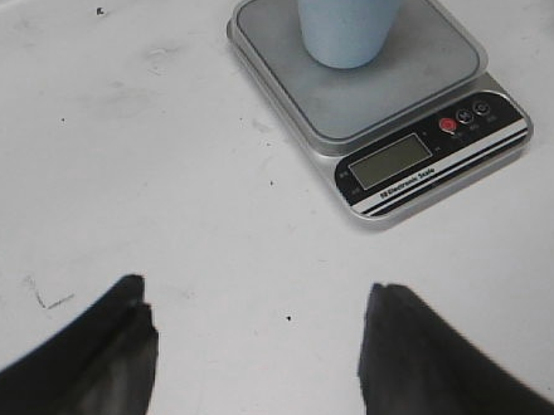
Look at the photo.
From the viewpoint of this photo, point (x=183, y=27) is 19.5 inches away.
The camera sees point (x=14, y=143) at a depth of 17.5 inches.
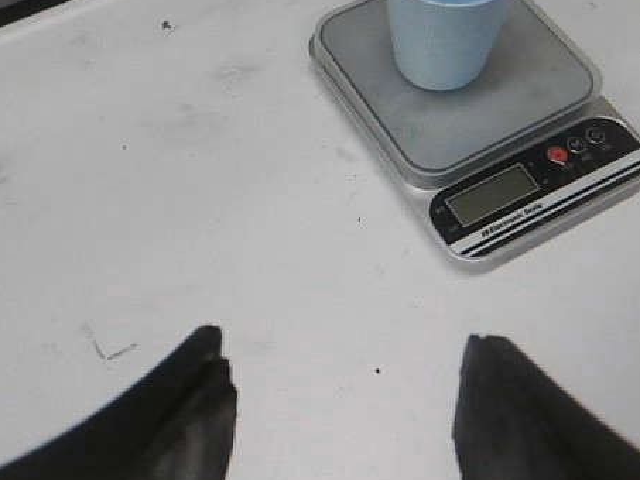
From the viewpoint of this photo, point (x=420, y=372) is 15.0 inches away.
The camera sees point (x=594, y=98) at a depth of 16.4 inches.
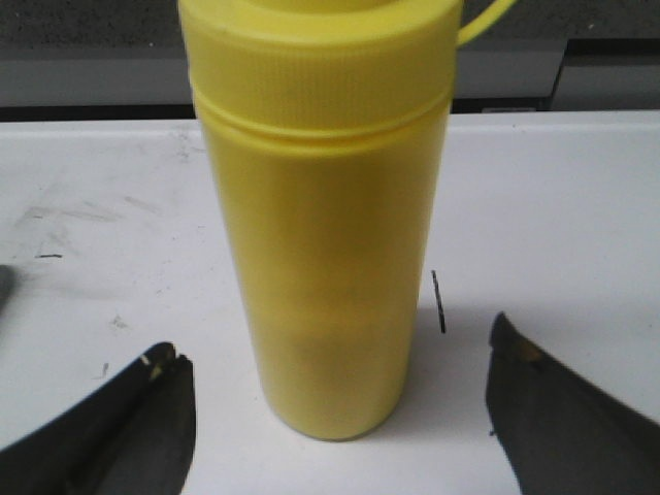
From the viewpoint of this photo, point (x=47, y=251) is 11.1 inches away.
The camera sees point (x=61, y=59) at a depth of 13.5 inches.
